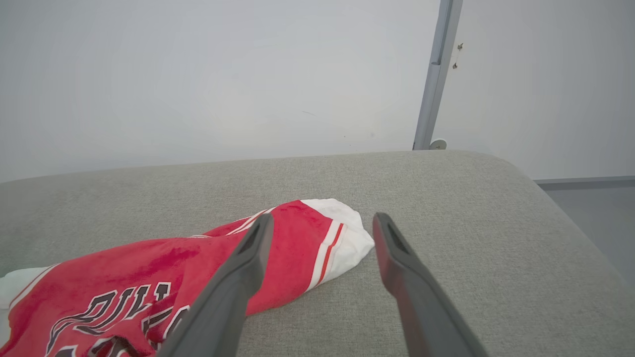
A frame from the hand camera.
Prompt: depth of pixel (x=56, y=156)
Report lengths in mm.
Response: 593

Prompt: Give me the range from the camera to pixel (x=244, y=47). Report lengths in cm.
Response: 45.5

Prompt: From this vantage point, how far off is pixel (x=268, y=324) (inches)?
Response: 8.4

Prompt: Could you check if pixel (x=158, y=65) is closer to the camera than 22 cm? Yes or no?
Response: no

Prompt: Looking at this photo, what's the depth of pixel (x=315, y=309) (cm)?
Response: 22.1

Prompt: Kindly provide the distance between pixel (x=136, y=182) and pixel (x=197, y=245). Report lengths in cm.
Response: 26.8

